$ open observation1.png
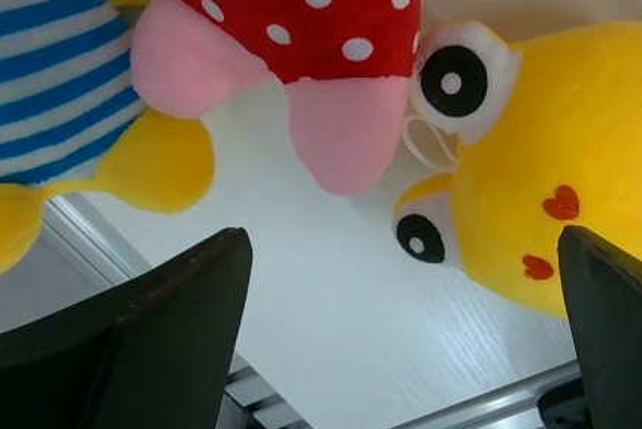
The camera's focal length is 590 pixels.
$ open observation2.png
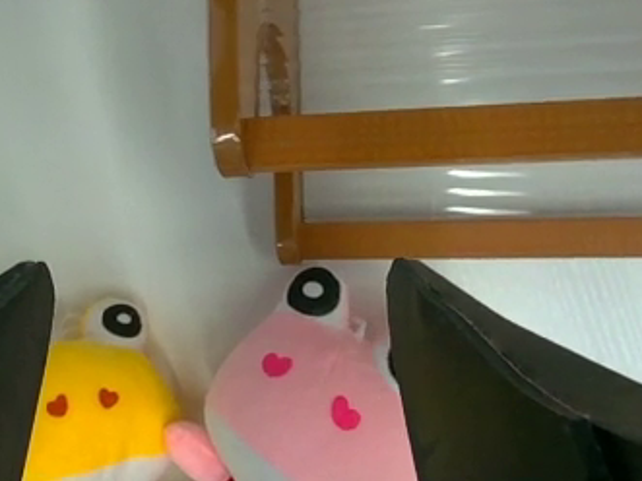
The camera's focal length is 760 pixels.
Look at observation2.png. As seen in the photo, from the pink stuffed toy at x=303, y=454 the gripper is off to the left.
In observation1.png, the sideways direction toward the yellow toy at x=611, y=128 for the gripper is right.
